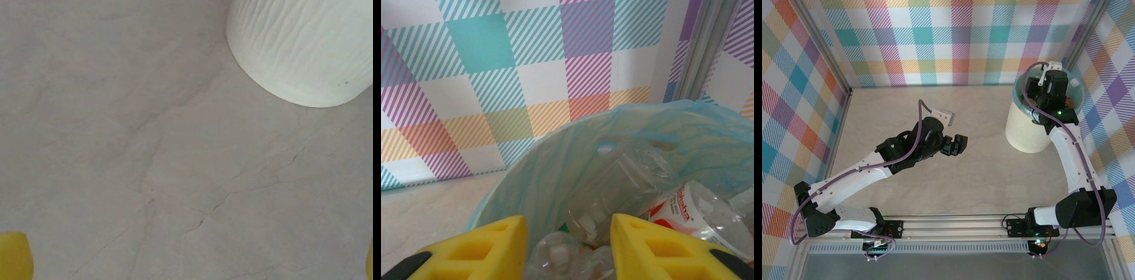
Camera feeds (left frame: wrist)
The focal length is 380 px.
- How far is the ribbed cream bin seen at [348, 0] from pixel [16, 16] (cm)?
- 37.9 cm
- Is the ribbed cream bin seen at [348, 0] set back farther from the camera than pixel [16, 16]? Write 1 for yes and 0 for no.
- 0
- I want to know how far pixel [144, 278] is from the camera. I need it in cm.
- 36.3 cm
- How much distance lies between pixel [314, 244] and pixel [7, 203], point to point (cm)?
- 31.1 cm
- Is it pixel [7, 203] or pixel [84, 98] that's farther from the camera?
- pixel [84, 98]
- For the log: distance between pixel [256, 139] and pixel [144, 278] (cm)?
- 19.7 cm
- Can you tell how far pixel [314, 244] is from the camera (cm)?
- 40.8 cm
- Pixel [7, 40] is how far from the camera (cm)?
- 44.3 cm
